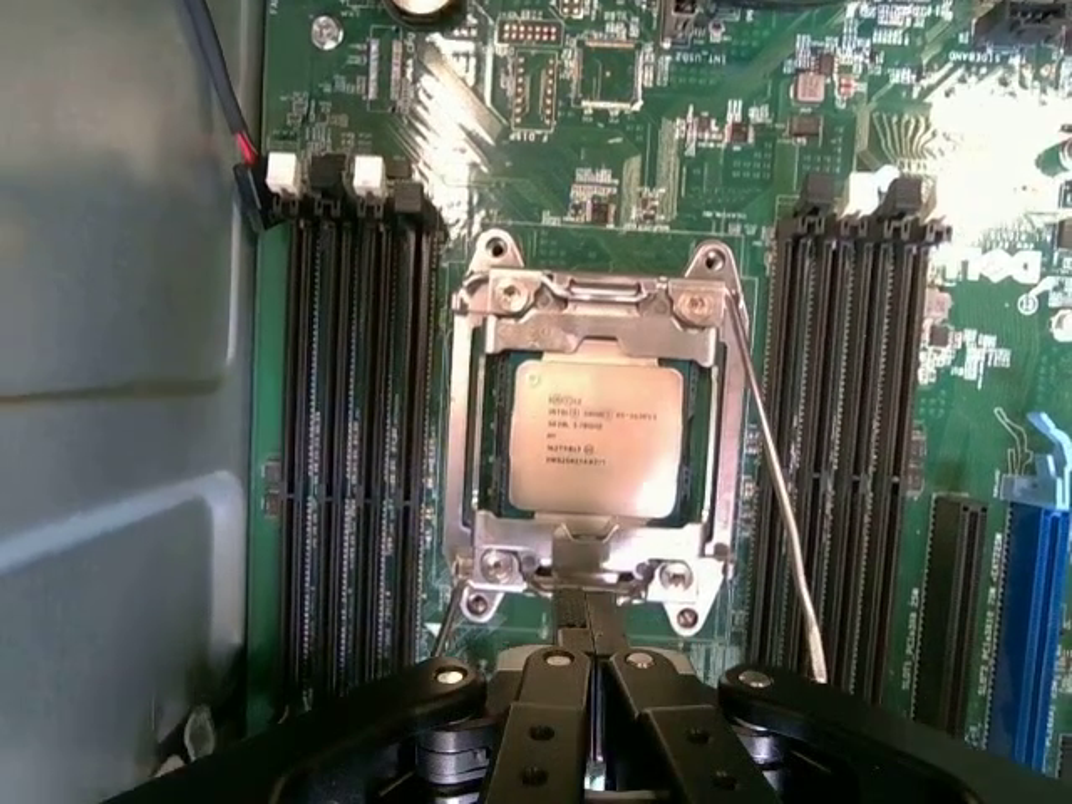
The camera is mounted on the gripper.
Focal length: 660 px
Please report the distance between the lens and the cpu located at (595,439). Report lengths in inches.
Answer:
~6.5 in
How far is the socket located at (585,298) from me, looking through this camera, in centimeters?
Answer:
~16.5 cm
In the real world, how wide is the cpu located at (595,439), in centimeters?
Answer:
~4.3 cm
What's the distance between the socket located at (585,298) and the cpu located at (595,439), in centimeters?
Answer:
~3.5 cm
